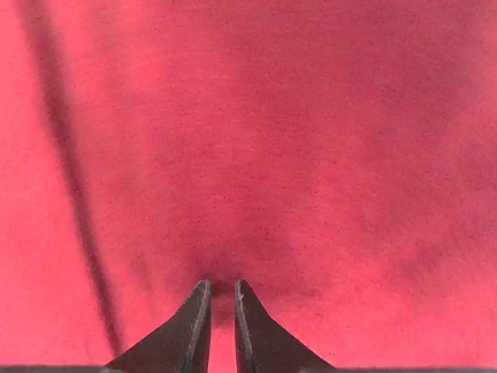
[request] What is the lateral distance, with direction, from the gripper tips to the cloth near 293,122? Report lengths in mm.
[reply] 19 millimeters to the right to line up with the cloth near 293,122.
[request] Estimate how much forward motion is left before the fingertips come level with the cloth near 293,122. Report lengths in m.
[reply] About 0.017 meters, forward only.
